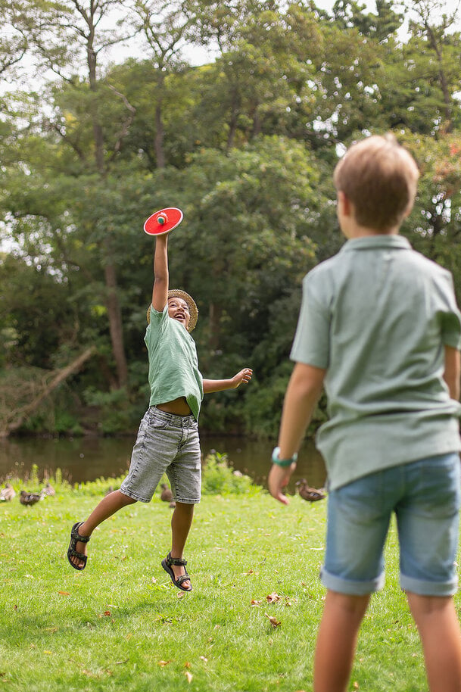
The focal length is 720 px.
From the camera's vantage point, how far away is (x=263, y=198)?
70.2 feet

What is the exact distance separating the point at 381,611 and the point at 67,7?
2356 cm

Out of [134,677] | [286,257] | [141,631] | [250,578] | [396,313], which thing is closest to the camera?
[396,313]

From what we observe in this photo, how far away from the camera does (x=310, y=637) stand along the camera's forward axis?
3.73 meters

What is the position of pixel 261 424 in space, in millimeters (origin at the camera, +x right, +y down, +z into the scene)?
(1019, 2569, 23541)

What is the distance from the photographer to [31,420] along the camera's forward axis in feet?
78.7

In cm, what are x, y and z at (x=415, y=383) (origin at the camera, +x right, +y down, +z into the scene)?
(56, 11, 217)

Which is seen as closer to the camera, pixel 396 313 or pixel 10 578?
pixel 396 313

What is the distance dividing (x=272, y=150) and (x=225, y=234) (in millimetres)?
2835

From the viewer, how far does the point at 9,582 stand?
506cm

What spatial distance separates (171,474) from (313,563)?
154 cm

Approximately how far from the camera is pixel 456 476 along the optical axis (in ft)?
7.30

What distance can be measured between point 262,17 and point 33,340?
48.0 ft

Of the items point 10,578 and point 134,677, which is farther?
point 10,578

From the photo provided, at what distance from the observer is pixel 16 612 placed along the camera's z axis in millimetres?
4325

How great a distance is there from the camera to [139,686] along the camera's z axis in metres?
3.19

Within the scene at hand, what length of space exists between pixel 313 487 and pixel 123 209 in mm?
11549

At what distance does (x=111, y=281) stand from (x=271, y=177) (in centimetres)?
705

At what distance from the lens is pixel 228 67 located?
22.3m

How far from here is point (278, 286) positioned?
2544 centimetres

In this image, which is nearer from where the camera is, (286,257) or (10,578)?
(10,578)

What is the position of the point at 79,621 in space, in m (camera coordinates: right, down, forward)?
(-0.87, 1.58, 4.15)

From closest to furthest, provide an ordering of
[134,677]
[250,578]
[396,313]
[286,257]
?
1. [396,313]
2. [134,677]
3. [250,578]
4. [286,257]
